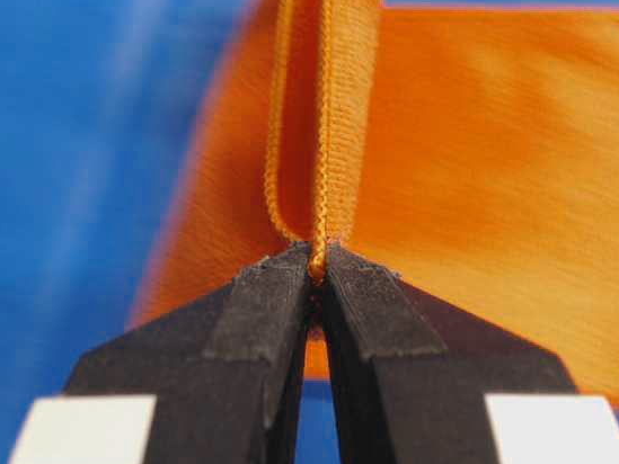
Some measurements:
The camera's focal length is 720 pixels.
What is the true 3D distance from the surface at (604,78) to the orange towel seen at (474,162) (cm)? Answer in a sentence.

My estimate is 6.0 cm.

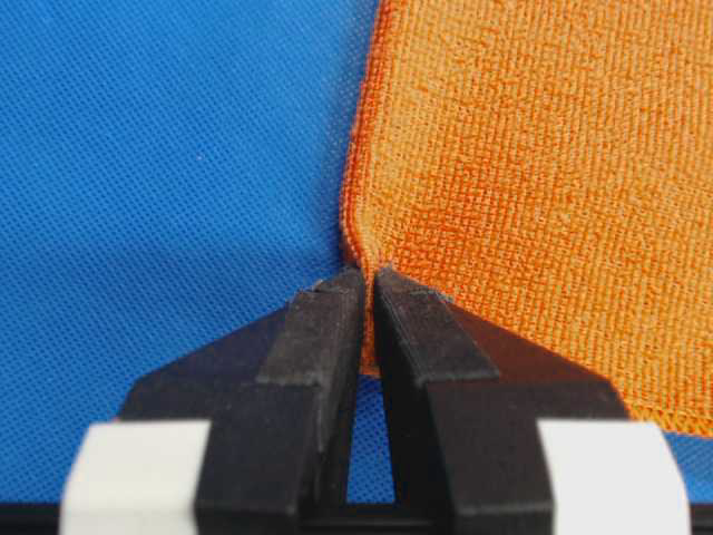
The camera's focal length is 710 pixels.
What is the true 3D distance from the orange hem seen at (354,240) to the surface at (85,230) (cm)? Answer in a sentence.

My estimate is 6.0 cm.

